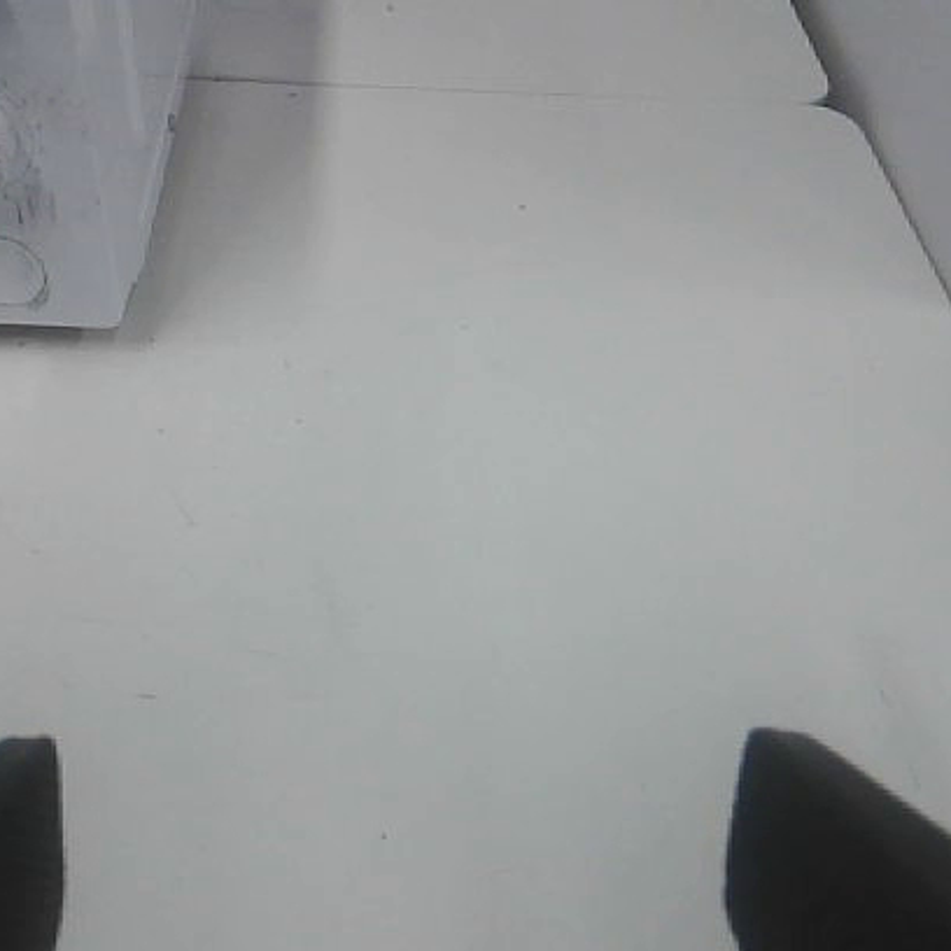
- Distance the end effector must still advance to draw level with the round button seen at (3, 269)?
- 39.4 cm.
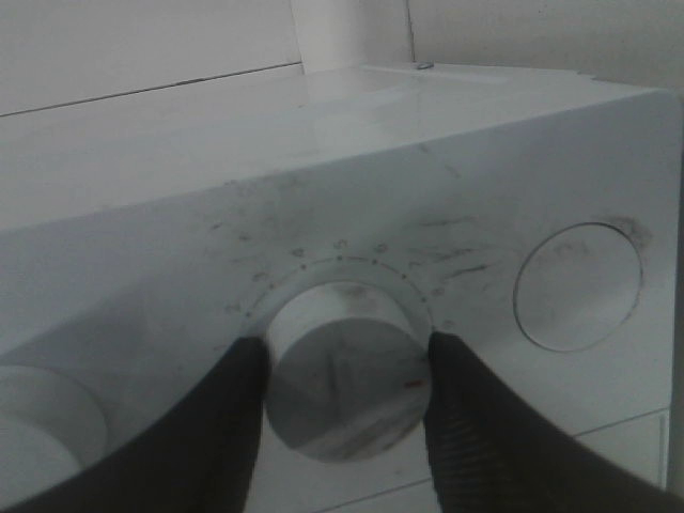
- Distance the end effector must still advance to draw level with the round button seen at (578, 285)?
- 2.1 cm.
